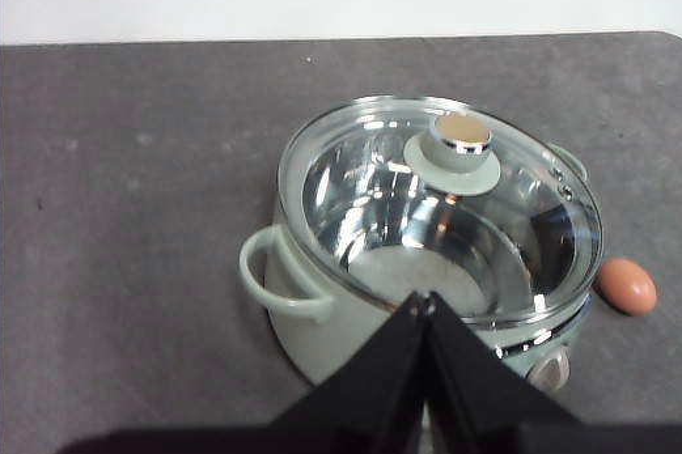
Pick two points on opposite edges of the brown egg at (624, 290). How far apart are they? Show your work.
Physical span ≈ 4.5 cm
Edges: (615, 307), (639, 266)
Span in the image = √((639 − 615)² + (307 − 266)²) = 48 px
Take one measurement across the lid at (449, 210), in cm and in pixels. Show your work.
Physical span ≈ 23.9 cm
Edges: (279, 173), (601, 244)
Span in the image = √((601 − 279)² + (244 − 173)²) = 330 px
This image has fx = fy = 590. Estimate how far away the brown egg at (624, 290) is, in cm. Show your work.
Depth = focal length × physical span ÷ span in the image = 590 × 4.5 ÷ 48 = 55.3 cm
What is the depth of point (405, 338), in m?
0.10
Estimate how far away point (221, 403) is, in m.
0.42
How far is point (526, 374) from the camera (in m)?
0.39
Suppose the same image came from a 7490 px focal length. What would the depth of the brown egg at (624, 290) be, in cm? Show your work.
Depth = focal length × physical span ÷ span in the image = 7490 × 4.5 ÷ 48 = 702.2 cm
